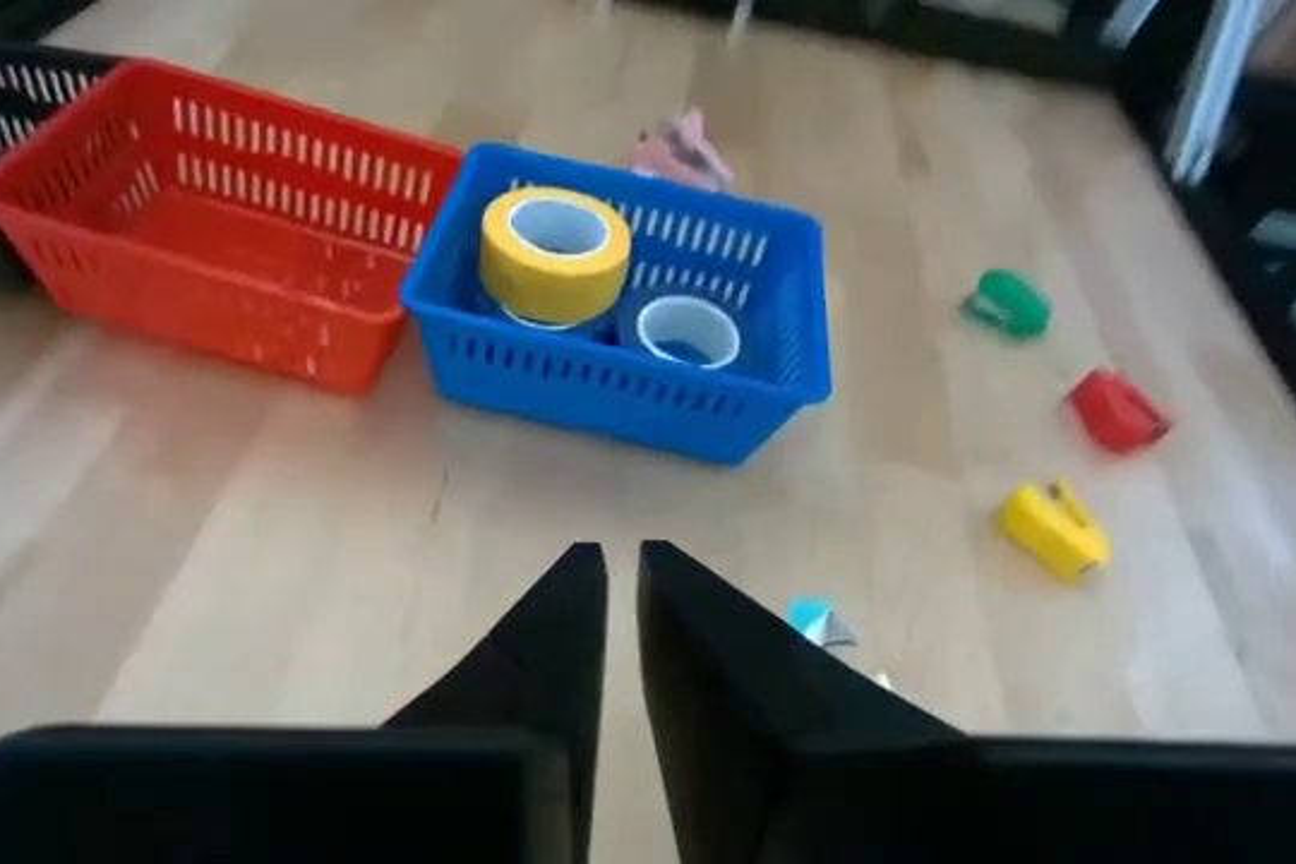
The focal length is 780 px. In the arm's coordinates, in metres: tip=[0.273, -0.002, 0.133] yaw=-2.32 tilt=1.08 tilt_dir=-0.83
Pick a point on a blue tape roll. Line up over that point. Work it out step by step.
Blue tape roll: at (685, 330)
Going straight down, the gripper lands at: (508, 848)
Gap right in the picture ≈ 0.067 m
Gap up in the picture ≈ 0.202 m
Picture right, in the arm's axes = (cos(yaw), sin(yaw)) = (cos(-2.32), sin(-2.32)) = (-0.681, -0.732)
Picture up, in the arm's axes = (-sin(yaw), cos(yaw)) = (0.732, -0.681)
Move = gap right × picture right + gap up × picture up = 0.067 × (-0.681, -0.732) + 0.202 × (0.732, -0.681) = (0.102, -0.187) m
Target = tip + move = (0.273, -0.002) + (0.102, -0.187) = (0.375, -0.189) m
Distance to move = √(0.102² + (-0.187)²) = 0.213 m
Lined up already (within 0.02 m)? 0.213 ≥ 0.02, so no
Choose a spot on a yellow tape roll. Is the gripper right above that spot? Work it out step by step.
Yellow tape roll: at (555, 253)
Going straight down, the gripper lands at: (508, 848)
Gap right in the picture ≈ 0.008 m
Gap up in the picture ≈ 0.222 m
Picture right, in the arm's axes = (cos(yaw), sin(yaw)) = (cos(-2.32), sin(-2.32)) = (-0.681, -0.732)
Picture up, in the arm's axes = (-sin(yaw), cos(yaw)) = (0.732, -0.681)
Move = gap right × picture right + gap up × picture up = 0.008 × (-0.681, -0.732) + 0.222 × (0.732, -0.681) = (0.157, -0.157) m
Target = tip + move = (0.273, -0.002) + (0.157, -0.157) = (0.430, -0.159) m
Distance to move = √(0.157² + (-0.157)²) = 0.222 m
Lined up (within 0.02 m)? 0.222 ≥ 0.02, so no
